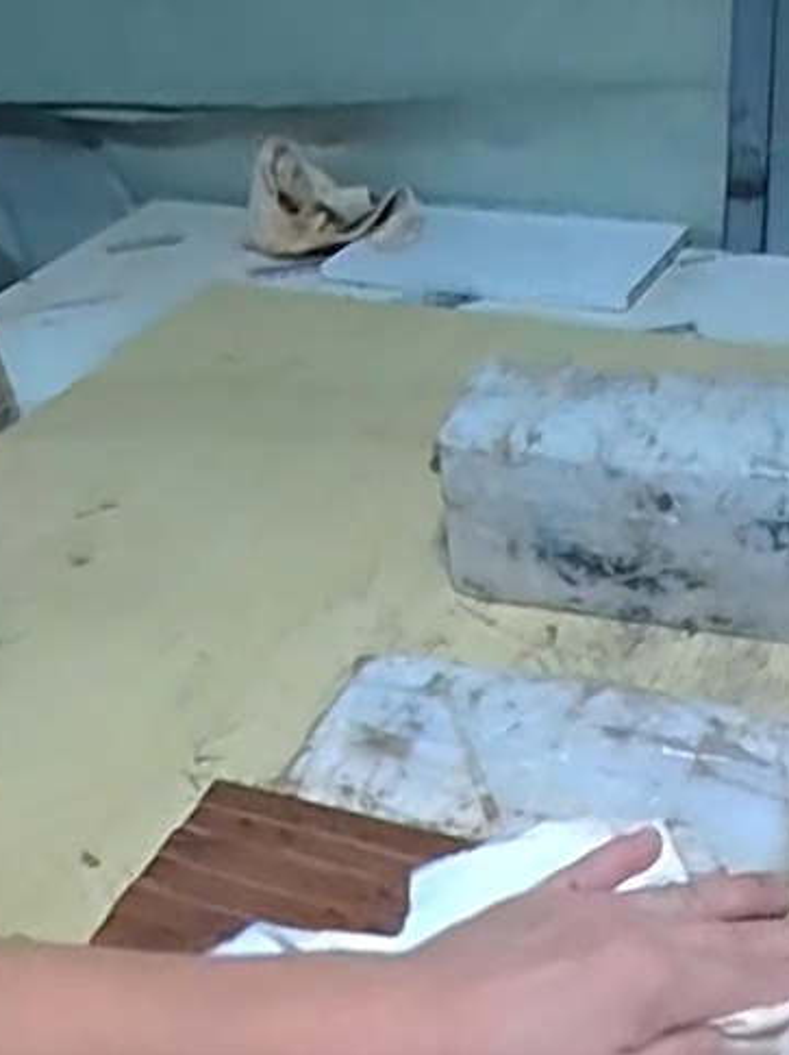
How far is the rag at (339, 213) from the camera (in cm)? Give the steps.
Endpoints: (247, 200), (416, 200)
Physical span ≈ 15.1 cm
Apparent span = 416 - 247 = 169 px
Focal length ≈ 1260 px
Depth = focal length × physical span / apparent span = 1260 × 15.1 / 169 = 112.6 cm
